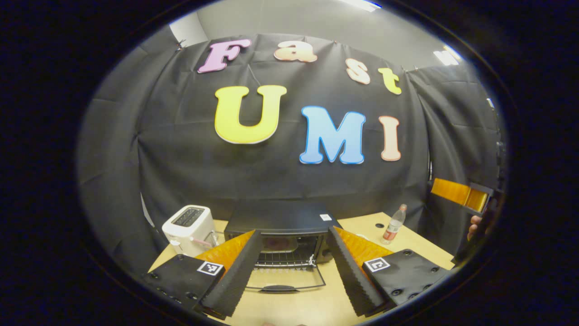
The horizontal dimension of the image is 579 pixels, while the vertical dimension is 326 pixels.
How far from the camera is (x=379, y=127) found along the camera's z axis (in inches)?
28.13

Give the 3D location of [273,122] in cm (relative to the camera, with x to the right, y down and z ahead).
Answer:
(-7.6, -22.8, 63.8)

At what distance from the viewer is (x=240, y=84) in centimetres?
59.6

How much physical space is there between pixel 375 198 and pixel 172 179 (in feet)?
4.02

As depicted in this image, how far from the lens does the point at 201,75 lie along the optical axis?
54.5cm

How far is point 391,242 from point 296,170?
0.61 meters

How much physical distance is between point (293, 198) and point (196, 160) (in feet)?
1.78

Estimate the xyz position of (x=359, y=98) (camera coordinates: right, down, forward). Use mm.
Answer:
(404, -443, 681)

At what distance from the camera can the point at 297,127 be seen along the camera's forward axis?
0.67 m

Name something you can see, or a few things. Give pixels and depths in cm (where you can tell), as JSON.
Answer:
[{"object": "wire rack", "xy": [285, 257]}, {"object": "plastic bottle", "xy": [394, 225], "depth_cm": 41.6}, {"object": "electric oven", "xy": [280, 227], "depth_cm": 39.0}, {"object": "white toaster", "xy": [190, 228], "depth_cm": 33.8}, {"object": "wooden tabletop", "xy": [406, 240]}]

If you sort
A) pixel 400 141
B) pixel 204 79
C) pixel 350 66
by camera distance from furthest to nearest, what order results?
pixel 400 141
pixel 350 66
pixel 204 79

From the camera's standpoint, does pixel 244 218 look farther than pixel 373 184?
No

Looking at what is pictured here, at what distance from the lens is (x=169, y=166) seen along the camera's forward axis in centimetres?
58.7

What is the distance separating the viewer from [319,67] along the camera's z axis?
24.75 inches

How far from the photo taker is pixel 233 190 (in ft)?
2.20

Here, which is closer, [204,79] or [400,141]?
[204,79]

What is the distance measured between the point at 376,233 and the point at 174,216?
35.38 inches

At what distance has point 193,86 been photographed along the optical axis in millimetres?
548
